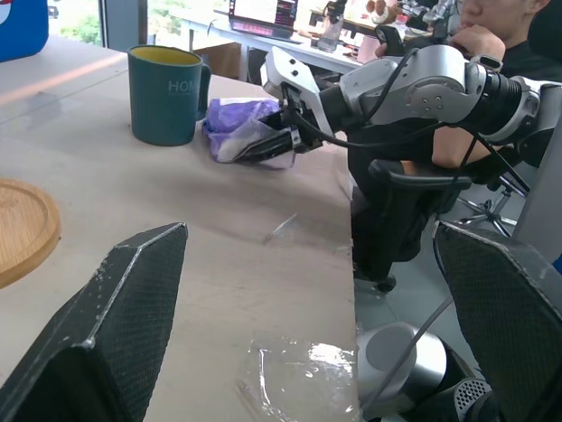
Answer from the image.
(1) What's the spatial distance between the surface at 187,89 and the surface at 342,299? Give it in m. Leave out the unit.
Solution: 0.268
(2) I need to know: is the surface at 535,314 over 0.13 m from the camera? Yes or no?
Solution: No
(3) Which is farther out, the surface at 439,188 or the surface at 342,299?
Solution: surface at 439,188
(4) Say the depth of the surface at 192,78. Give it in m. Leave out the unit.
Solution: 0.376
